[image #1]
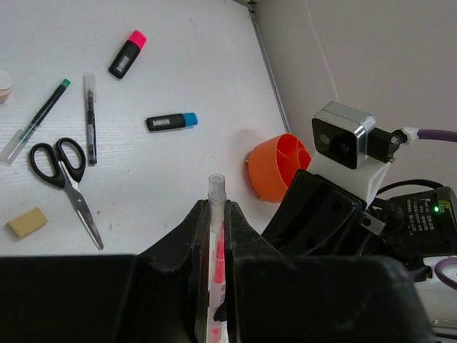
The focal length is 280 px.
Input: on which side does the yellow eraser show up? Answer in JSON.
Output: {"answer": "left"}
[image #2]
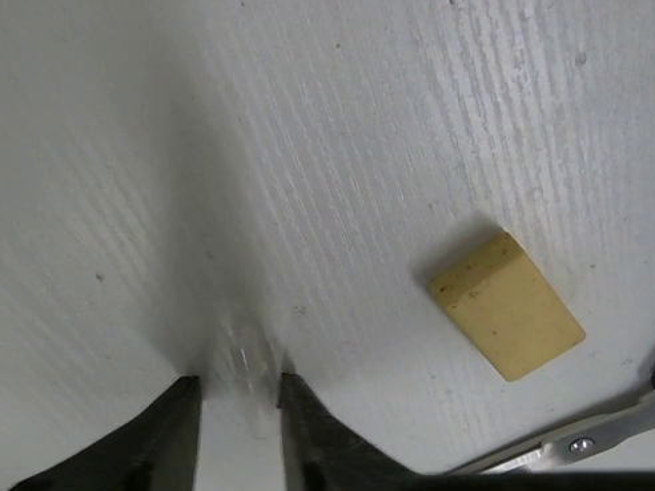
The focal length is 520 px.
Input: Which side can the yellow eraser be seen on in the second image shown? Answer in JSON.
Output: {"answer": "right"}
